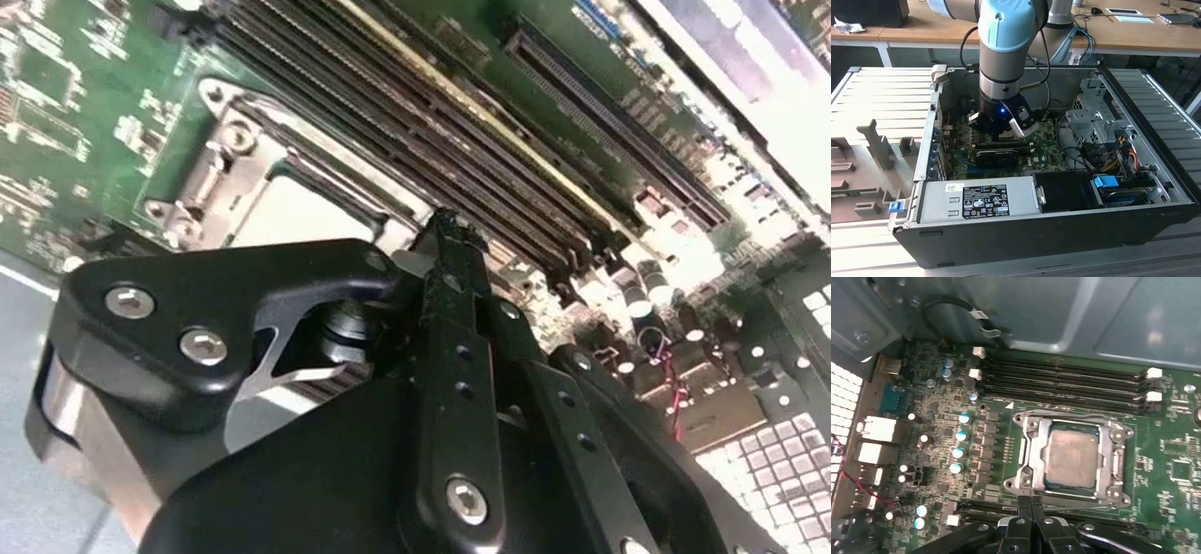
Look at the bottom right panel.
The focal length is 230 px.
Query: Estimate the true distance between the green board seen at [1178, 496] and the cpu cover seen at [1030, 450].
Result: Approx. 4.9 inches
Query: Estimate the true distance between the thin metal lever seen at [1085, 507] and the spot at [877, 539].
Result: Approx. 6.6 inches
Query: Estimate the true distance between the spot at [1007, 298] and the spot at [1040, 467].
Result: Approx. 5.0 inches
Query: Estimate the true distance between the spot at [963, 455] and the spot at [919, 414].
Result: Approx. 2.2 inches
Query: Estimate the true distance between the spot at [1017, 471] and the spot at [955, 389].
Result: Approx. 3.5 inches
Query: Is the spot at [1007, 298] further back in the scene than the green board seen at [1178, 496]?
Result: No
